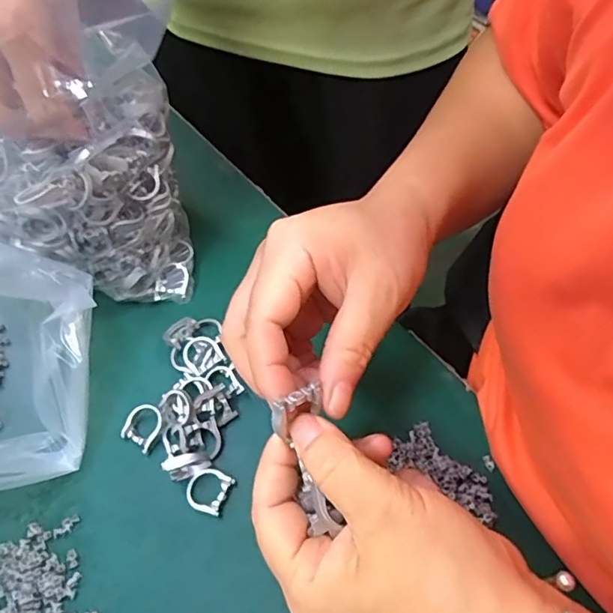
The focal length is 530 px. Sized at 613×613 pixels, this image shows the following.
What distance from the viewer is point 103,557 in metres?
0.279

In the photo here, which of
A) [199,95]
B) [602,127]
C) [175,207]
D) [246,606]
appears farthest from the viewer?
[199,95]

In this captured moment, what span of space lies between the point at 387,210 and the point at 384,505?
0.127m

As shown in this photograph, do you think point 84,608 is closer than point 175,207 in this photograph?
Yes

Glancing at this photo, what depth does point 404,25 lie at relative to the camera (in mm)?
391

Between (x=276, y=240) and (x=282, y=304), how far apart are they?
2.8 centimetres

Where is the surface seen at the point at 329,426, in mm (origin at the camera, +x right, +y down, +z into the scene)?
(9, 48, 210)

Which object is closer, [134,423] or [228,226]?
[134,423]

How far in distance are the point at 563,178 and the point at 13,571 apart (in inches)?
12.49

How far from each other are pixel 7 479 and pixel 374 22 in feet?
1.227

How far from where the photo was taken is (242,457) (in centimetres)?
30.4

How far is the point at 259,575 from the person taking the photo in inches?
10.63

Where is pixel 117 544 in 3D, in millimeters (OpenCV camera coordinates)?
(-101, 127, 282)

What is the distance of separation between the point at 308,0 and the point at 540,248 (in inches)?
11.16

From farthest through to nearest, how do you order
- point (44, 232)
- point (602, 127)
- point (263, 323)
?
point (44, 232) → point (263, 323) → point (602, 127)

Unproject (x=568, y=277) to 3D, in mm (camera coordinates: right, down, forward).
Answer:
(98, -11, 199)

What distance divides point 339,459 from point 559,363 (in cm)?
9.4

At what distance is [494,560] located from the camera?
0.178 m

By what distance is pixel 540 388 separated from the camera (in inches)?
8.58

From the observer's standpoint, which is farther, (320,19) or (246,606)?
(320,19)

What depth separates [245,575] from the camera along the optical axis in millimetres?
270

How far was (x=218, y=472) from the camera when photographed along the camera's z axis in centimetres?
29.5

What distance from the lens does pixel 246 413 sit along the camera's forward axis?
12.58 inches
